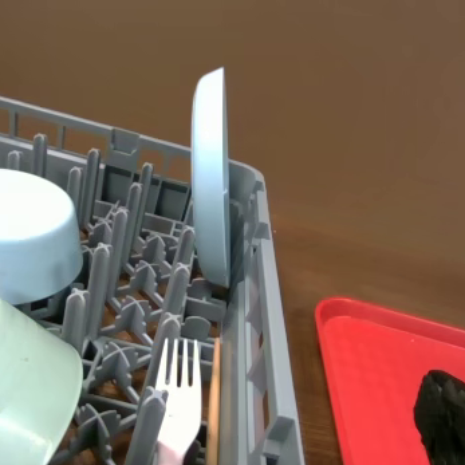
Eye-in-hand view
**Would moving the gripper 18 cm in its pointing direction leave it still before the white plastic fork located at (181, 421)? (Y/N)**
N

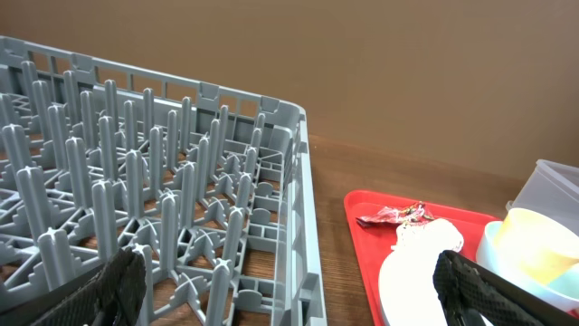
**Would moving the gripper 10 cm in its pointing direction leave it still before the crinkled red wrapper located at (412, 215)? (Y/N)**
Y

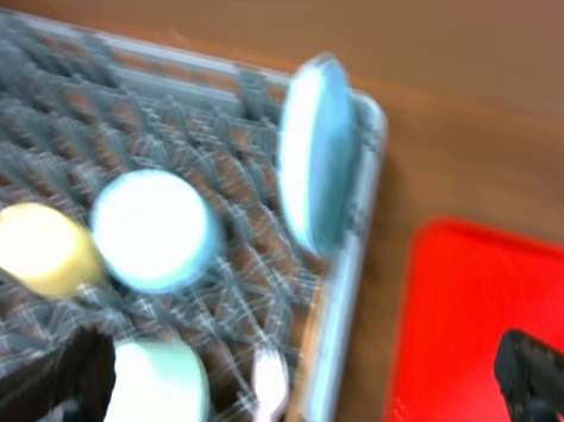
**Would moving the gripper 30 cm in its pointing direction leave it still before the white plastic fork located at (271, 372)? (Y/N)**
N

